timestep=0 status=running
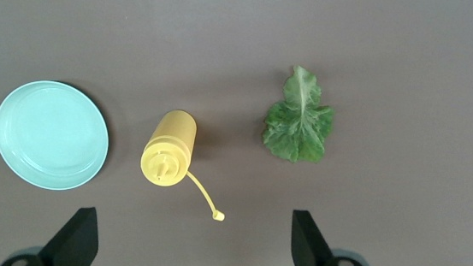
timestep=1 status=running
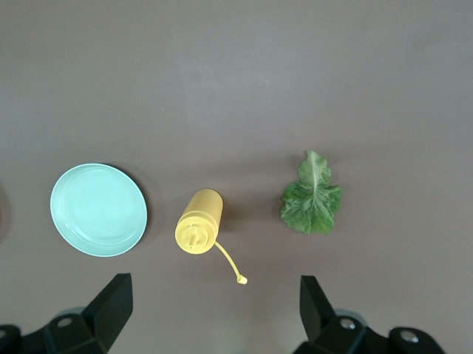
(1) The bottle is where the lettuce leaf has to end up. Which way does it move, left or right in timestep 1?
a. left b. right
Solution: a
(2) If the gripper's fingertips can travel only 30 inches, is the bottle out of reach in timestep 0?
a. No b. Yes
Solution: a
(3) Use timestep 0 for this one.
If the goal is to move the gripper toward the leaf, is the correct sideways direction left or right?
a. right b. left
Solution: a
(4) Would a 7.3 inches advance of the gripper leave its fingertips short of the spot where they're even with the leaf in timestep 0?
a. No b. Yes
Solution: b
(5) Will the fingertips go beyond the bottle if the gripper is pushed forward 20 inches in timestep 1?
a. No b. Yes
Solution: b
